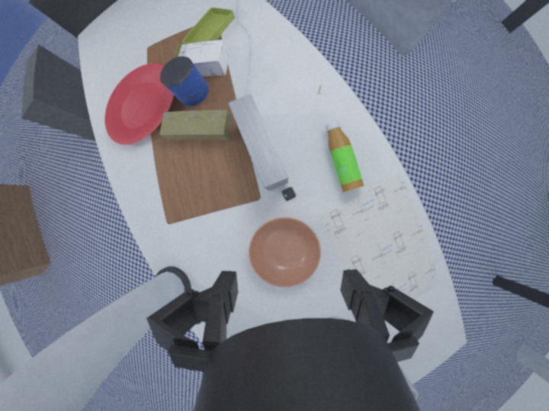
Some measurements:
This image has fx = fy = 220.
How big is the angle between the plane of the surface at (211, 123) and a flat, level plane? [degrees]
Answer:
About 0 deg.
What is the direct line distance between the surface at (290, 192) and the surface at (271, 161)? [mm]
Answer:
About 114 mm.
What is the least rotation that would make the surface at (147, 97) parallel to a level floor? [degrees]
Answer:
About 0 deg.
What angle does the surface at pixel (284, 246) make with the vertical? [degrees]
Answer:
About 90 deg.
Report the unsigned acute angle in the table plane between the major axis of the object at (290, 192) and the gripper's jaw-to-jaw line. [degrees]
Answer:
About 26 deg.
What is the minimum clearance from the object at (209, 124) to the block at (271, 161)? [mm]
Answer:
About 20 mm.
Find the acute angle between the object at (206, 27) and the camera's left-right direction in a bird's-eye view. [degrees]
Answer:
About 63 deg.
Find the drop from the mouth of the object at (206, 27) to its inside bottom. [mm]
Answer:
About 25 mm.
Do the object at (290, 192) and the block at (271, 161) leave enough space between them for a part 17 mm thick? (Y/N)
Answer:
N.
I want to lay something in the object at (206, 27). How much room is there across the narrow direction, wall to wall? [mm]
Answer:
About 71 mm.
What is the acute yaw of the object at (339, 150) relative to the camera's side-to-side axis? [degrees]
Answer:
About 74 deg.
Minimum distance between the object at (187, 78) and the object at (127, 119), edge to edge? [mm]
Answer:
About 8 mm.
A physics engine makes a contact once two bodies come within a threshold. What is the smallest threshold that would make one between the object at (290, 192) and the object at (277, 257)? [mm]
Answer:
About 43 mm.
